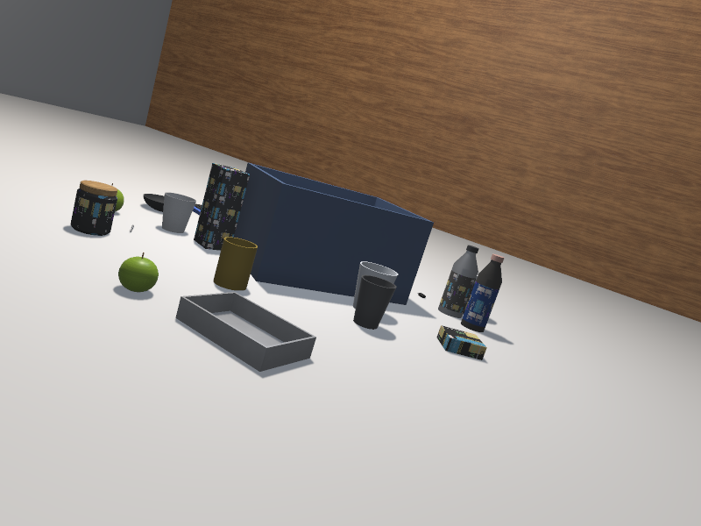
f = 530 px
Looking at the cup near (177, 212) and the jar near (94, 208), what sits nearer the lens is the jar.
Point (386, 302) appears at a camera distance of 106.4 centimetres.
The depth of the mug near (235, 264) is 103.9 centimetres.
Between point (135, 266) and point (193, 221), the greater distance from the camera belongs to point (193, 221).
